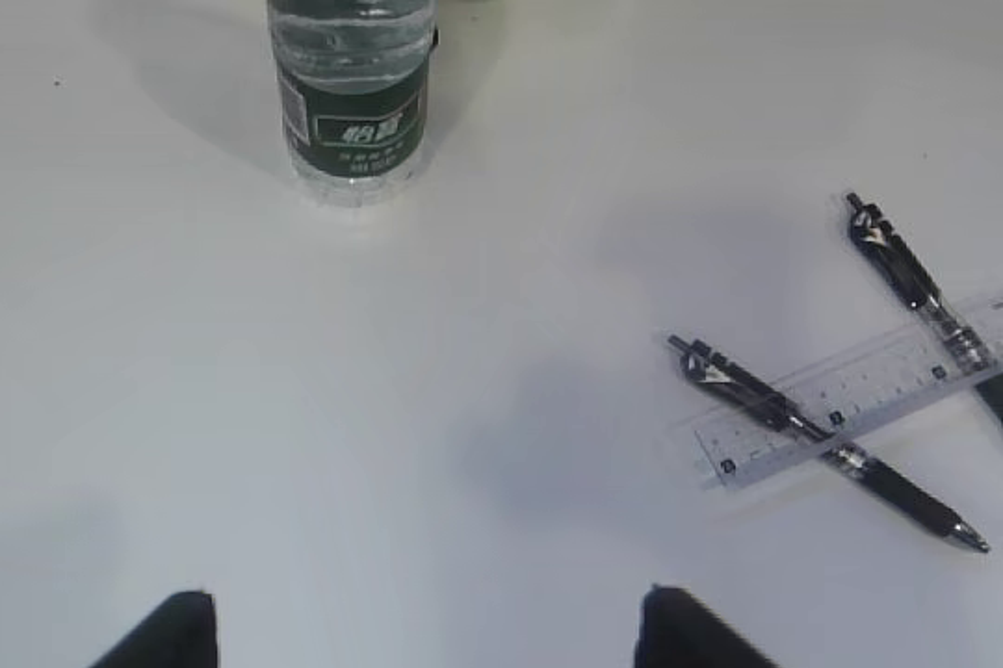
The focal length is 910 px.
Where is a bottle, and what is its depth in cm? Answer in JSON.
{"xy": [353, 56], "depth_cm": 31.5}
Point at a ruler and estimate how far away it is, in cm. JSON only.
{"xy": [894, 375], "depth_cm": 38.9}
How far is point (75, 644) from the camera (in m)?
0.342
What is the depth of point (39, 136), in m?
0.407
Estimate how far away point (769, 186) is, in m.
0.416
